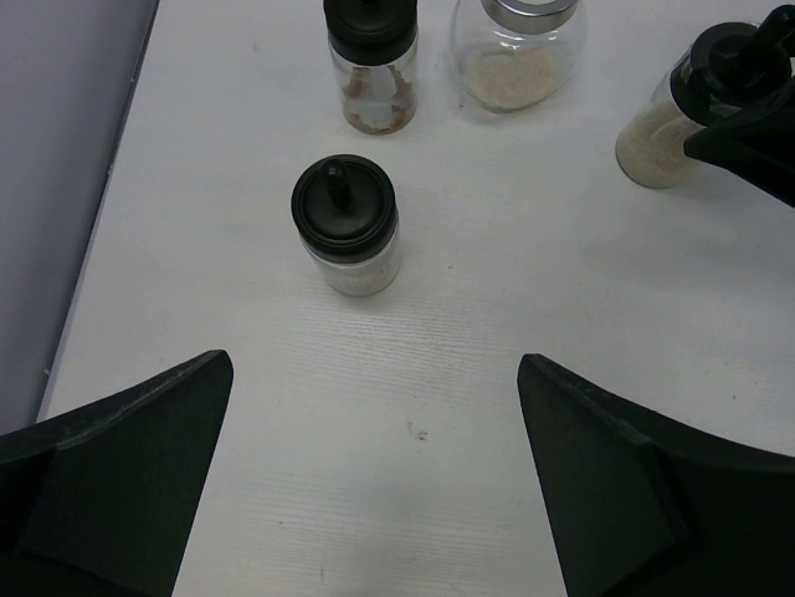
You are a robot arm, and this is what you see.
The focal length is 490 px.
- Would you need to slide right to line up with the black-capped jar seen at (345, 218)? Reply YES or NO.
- NO.
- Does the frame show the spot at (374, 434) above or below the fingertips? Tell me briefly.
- The spot at (374, 434) appears below the fingertips in the frame.
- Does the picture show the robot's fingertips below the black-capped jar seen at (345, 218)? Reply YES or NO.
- YES.
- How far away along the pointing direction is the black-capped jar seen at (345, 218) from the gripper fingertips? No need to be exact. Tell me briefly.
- About 132 mm, forward only.
